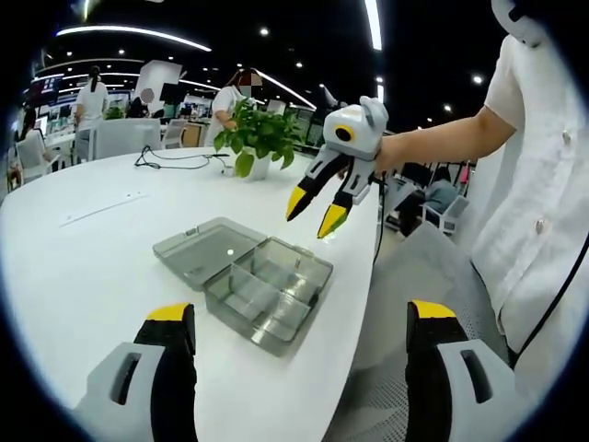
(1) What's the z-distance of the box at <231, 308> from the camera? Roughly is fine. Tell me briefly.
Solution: 176 millimeters, roughly.
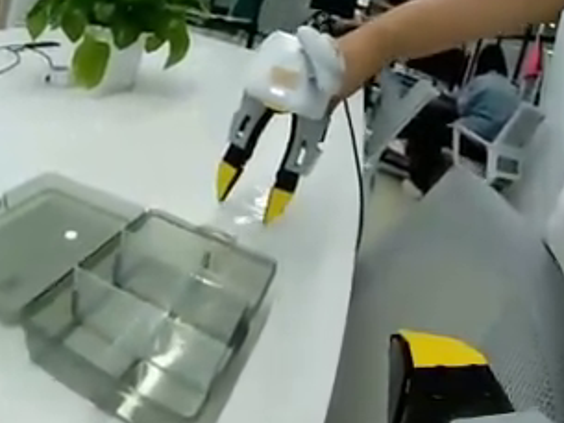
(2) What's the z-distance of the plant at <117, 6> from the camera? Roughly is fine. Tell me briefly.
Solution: 560 millimeters, roughly.
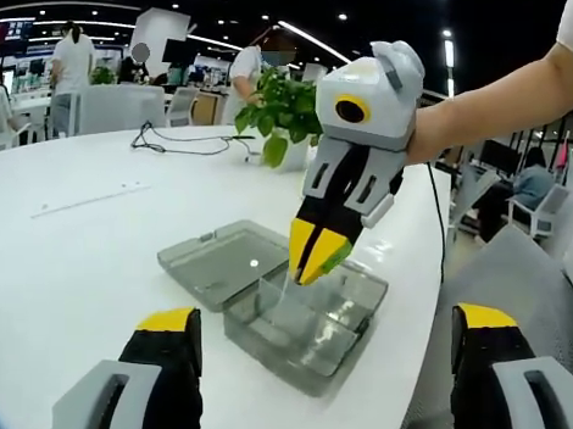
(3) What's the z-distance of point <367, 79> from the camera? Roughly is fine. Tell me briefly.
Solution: 153 millimeters, roughly.
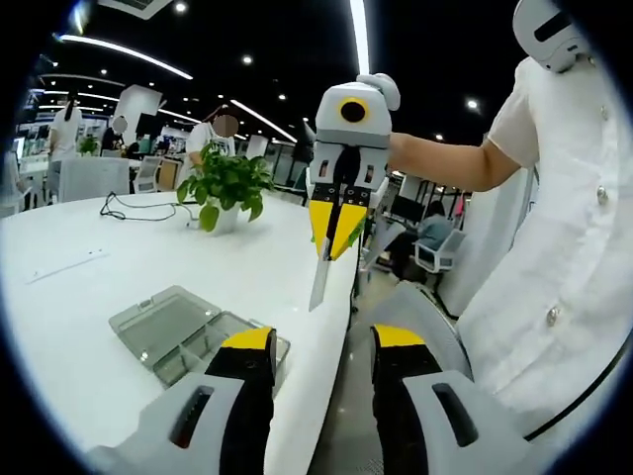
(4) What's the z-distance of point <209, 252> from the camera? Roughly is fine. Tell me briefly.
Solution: 523 millimeters, roughly.
